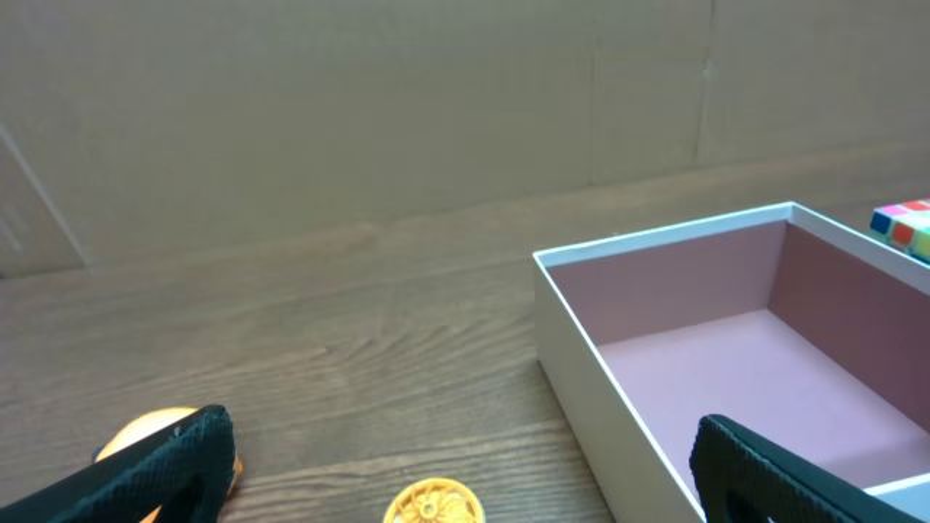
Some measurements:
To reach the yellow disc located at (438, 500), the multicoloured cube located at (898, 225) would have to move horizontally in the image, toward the left.
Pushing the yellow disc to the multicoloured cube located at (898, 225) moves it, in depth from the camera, farther
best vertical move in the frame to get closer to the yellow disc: down
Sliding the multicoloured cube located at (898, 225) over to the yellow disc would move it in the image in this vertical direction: down.
